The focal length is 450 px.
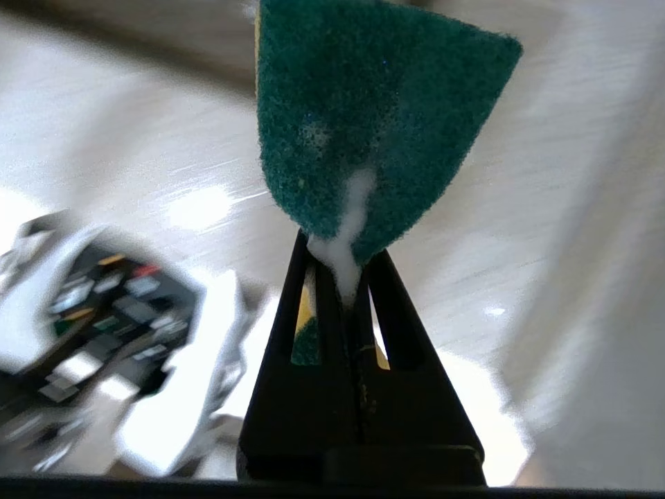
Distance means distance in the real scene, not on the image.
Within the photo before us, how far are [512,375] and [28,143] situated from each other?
303mm

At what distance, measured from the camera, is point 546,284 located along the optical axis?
0.247 metres

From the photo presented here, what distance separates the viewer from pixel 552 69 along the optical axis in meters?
0.231

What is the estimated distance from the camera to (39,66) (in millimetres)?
232

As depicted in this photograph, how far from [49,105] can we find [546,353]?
29.9 cm

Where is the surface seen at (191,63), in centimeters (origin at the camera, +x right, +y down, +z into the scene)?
(-7.8, -10.2, 23.9)

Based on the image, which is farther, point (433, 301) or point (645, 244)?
point (433, 301)

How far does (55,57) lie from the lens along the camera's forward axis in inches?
9.11

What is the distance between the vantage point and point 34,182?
0.250m

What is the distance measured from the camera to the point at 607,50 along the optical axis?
227mm

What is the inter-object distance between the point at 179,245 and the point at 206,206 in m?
0.029

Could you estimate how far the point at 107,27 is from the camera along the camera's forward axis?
0.782 feet

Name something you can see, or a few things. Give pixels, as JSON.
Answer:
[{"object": "sponge", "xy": [369, 124]}]

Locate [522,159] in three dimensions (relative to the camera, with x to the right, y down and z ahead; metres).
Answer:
(0.099, -0.047, 0.242)

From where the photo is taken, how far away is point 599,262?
22.1 cm

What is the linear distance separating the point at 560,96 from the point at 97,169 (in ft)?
0.827
